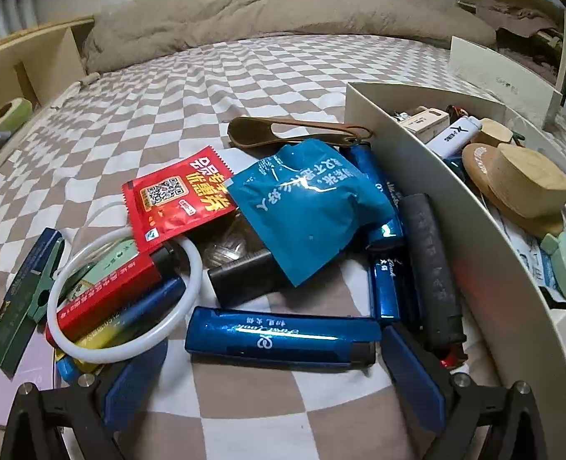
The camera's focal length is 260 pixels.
Quick one: depth of the surface at (420, 287)? Roughly is fine.
Answer:
4 inches
how far away is the surface at (307, 318) from the camera in this shot
Roughly is fine.
Answer:
4 inches
From the surface at (434, 78), how far is the surface at (307, 441)? Roughly is fine.
Answer:
24 inches
closer to camera: the surface at (74, 285) or the surface at (154, 180)?
Answer:
the surface at (74, 285)
Which object has the greater depth, the surface at (434, 78) or the surface at (307, 441)?
Answer:
the surface at (434, 78)
how far is the surface at (154, 180) from the surface at (488, 302) in real life
Roughly is fine.
Answer:
8 inches
the camera and the surface at (488, 302) less than 6 inches apart? Reply YES or NO.
Answer:
YES
